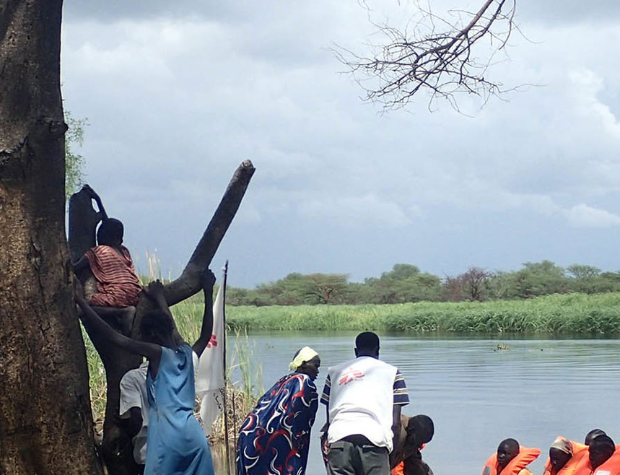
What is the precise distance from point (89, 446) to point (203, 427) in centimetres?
88

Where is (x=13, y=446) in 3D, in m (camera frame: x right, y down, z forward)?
(-1.63, 1.15, 6.78)

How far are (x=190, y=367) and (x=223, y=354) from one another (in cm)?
143

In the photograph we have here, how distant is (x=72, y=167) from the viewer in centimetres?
2209

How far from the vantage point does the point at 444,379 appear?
33.9 metres

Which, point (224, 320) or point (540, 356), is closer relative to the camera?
point (224, 320)

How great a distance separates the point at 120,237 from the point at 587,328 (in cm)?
4995

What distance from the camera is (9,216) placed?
6.71 m

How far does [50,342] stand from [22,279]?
38 centimetres

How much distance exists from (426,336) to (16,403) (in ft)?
182

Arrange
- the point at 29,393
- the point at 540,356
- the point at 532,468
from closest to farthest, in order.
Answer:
1. the point at 29,393
2. the point at 532,468
3. the point at 540,356

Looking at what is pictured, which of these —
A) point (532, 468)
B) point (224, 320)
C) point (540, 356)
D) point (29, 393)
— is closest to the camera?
point (29, 393)

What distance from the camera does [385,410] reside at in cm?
885

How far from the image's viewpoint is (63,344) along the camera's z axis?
6.75 meters

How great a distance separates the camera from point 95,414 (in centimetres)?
1779

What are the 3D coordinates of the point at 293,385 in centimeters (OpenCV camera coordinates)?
(-11, 97, 821)

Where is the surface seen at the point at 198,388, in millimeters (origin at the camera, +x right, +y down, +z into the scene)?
(-931, 1247, 10288)

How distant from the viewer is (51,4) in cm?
676

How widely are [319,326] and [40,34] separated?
57.4 meters

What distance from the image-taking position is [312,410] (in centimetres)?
826

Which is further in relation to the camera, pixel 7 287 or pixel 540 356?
pixel 540 356

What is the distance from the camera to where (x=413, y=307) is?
222ft
